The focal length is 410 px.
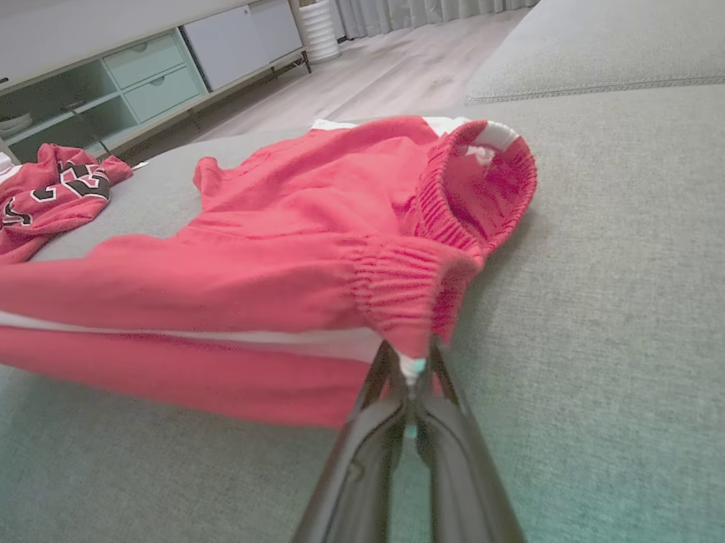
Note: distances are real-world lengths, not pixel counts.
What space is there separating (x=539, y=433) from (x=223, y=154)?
17.68 inches

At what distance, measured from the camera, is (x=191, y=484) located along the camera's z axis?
166mm

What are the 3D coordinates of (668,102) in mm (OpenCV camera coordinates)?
(224, -126, 289)

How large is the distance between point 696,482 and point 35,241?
0.52 metres

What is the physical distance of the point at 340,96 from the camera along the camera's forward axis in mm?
2293

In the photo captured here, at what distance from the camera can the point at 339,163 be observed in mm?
300

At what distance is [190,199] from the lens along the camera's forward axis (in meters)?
0.39

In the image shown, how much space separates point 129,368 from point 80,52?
99.33 inches

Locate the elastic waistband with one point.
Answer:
[402, 291]

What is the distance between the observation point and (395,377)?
86 millimetres

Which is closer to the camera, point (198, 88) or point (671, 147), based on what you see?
point (671, 147)

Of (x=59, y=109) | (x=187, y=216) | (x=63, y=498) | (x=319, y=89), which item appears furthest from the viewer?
(x=319, y=89)

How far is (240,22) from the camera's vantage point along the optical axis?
252.4 centimetres

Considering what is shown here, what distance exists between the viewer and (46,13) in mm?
1980

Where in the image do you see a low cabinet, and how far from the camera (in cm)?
[123, 81], 203.1 cm

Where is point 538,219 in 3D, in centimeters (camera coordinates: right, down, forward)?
(9.0, -2.7, 20.8)

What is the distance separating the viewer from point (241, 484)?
0.16m

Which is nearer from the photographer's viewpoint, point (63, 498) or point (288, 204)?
point (63, 498)

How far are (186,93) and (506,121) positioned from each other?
91.96 inches
